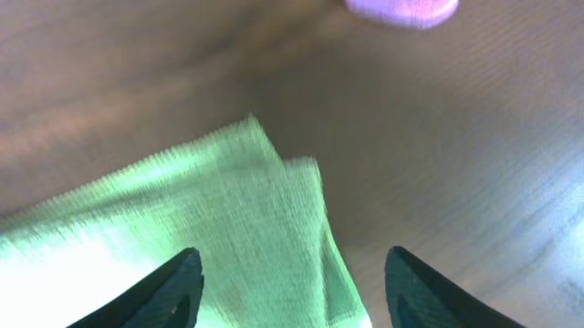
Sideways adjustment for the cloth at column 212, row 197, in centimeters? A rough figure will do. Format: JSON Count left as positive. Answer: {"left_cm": 4}
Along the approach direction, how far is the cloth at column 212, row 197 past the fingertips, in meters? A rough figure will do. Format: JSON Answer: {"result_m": 0.05}
